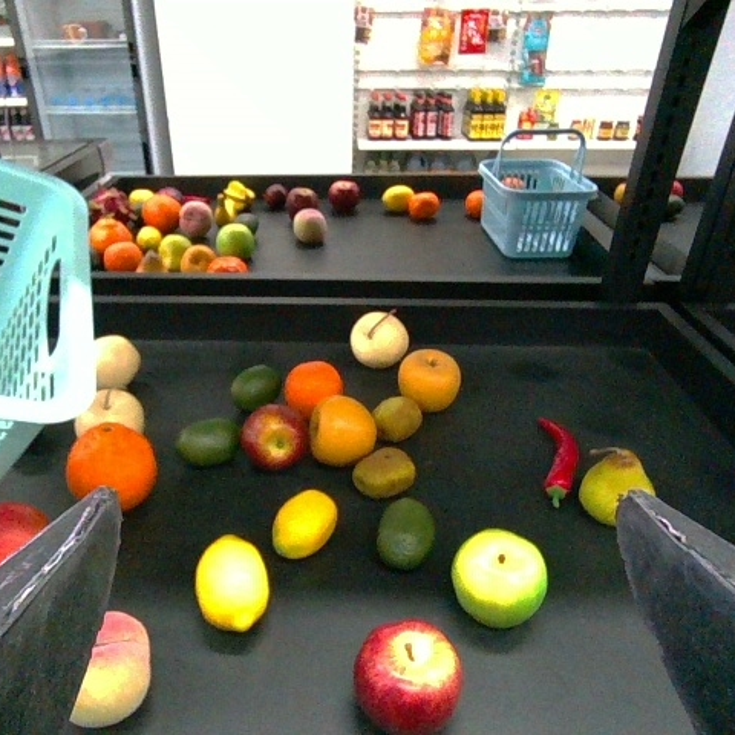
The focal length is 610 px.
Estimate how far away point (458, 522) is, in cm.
66.3
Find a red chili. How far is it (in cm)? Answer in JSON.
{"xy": [559, 458], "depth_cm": 72.9}
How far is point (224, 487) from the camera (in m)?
0.714
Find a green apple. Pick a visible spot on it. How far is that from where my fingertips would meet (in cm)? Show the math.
Where the fingertips would meet: pixel (361, 512), depth ≈ 10.0 cm
Green apple: pixel (498, 576), depth ≈ 53.9 cm
Forward = object depth − fingertip depth = 53.9 − 10.0 = 43.9 cm
Right of the fingertips ≈ 15.6 cm
Down from the fingertips ≈ 15.6 cm
Straight-line distance = √(forward² + right² + down²) = √(43.9² + 15.6² + 15.6²) = 49.1 cm
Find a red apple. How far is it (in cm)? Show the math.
Location: (409, 676)
Edge pixels: (354, 676), (461, 676)
Size in the image = 461 − 354 = 107 px
Physical size ≈ 8.1 cm
Distance from the camera = focal length × physical size / size in the image = 610 × 8.1 / 107 = 46.2 cm
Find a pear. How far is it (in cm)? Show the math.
Location: (613, 484)
Edge pixels: (581, 504), (639, 460)
Size in the image = √((639 − 581)² + (504 − 460)²) = 73 px
Physical size ≈ 7.9 cm
Distance from the camera = focal length × physical size / size in the image = 610 × 7.9 / 73 = 66.0 cm
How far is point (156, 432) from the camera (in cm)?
80.0
